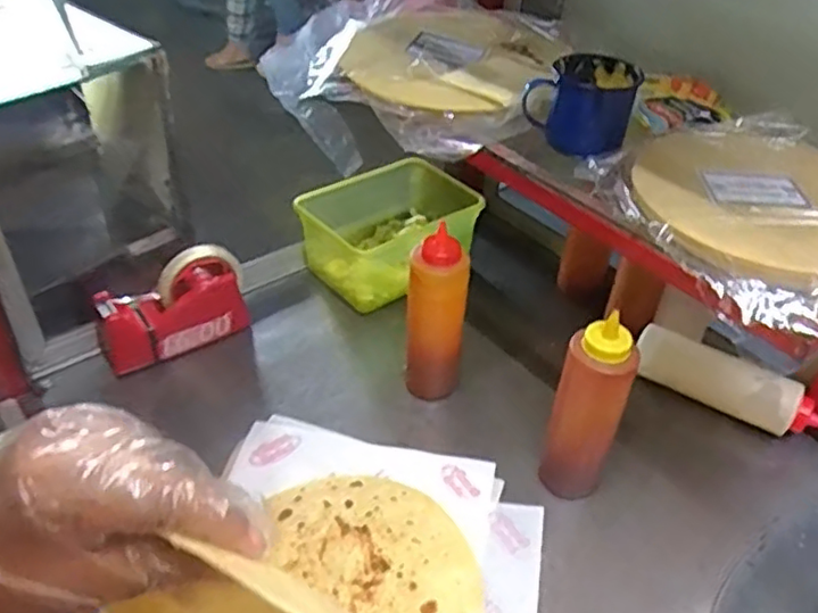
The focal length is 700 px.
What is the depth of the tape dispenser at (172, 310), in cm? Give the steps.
Edges: (97, 337), (241, 278)
Physical span ~ 17.6 cm
Apparent span = sqrt((241 - 97)**2 + (337 - 278)**2) = 156 px
Depth = focal length * physical span / apparent span = 700 * 17.6 / 156 = 79.0 cm
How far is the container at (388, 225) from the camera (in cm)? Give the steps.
Edges: (305, 264), (485, 200)
Physical span ~ 25.0 cm
Apparent span = sqrt((485 - 305)**2 + (264 - 200)**2) = 191 px
Depth = focal length * physical span / apparent span = 700 * 25.0 / 191 = 91.6 cm
